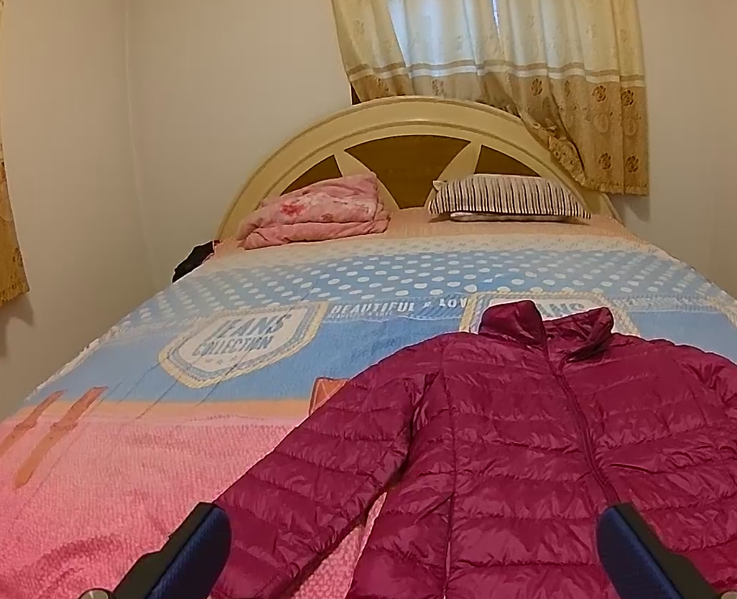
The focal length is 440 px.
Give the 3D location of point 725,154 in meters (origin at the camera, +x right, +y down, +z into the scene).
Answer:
(1.718, -0.833, 1.582)

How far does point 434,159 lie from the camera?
1.942m

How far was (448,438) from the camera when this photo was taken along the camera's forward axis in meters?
0.419

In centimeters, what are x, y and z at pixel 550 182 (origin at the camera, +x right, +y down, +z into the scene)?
(71.6, -49.9, 164.2)

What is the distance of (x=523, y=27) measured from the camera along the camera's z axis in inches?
66.79

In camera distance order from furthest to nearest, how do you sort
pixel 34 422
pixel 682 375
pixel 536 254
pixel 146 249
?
pixel 146 249 → pixel 536 254 → pixel 34 422 → pixel 682 375

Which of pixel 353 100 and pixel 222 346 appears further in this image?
pixel 353 100

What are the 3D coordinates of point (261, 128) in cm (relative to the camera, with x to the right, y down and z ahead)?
(-54.1, -86.8, 205.3)

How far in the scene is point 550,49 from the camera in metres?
1.703

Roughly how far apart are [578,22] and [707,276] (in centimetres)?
148.9

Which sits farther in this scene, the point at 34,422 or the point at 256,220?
the point at 256,220

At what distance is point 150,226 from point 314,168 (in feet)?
3.379

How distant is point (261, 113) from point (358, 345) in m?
1.735

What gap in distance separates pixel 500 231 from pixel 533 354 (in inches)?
39.03

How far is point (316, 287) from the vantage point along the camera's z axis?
42.51 inches

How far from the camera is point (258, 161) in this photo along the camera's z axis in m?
2.104

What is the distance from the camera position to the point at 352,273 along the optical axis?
1151 millimetres

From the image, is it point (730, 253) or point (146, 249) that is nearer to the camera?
point (730, 253)

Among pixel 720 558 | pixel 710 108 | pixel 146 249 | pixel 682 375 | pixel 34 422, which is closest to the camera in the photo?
pixel 720 558

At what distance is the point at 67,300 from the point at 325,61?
5.266 feet

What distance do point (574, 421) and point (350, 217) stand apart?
4.341 ft

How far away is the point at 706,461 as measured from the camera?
1.065 feet

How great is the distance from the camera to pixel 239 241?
1.801m
